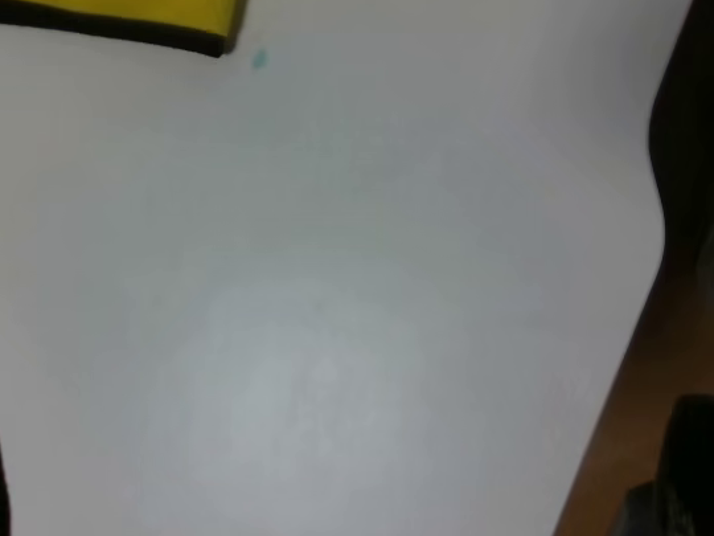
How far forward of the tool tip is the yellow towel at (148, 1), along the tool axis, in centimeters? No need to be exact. 30
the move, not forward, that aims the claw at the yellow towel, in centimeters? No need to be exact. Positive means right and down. (-7, -4)
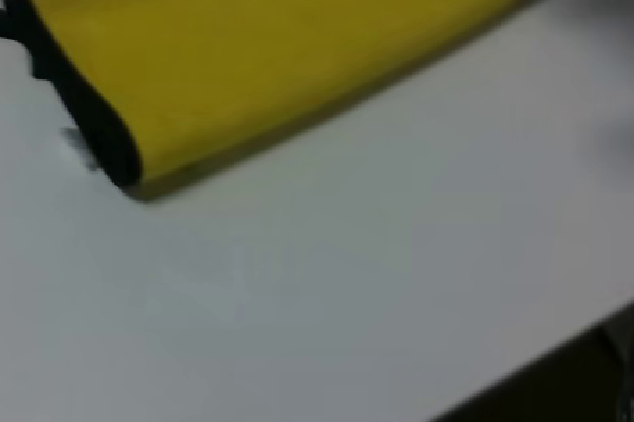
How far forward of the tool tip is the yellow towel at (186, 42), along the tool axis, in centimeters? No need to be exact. 28
